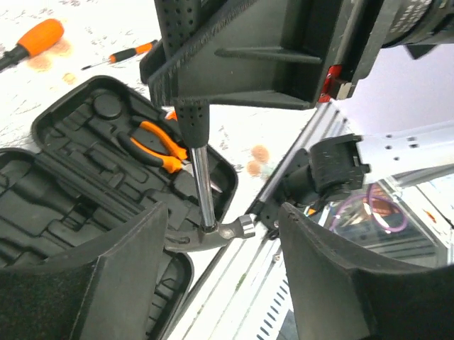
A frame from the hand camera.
Q1. Please report the left/right offset of the tool case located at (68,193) from the gripper.
a: 6.9 inches right
b: 6.9 inches left
A1. b

Q2. From the tips of the fingers, how far forward along the approach axis is the orange-handled screwdriver located at (128,53)?
a: 13.5 inches
b: 39.8 inches
c: 7.9 inches
d: 23.2 inches
A2. a

Q3. Fingertips to the thick orange screwdriver located at (46,33): how far?
a: 15.0 inches
b: 7.5 inches
A3. a

Q4. Along the tool's pointing axis, how far past the tip is the tool case?
a: 7.1 inches
b: 3.8 inches
c: 2.1 inches
A4. b

Q5. Could you work out how far sideways the hand has to go to line up with the orange-handled screwdriver located at (128,53)?
a: 6.0 inches left
b: 6.0 inches right
A5. a

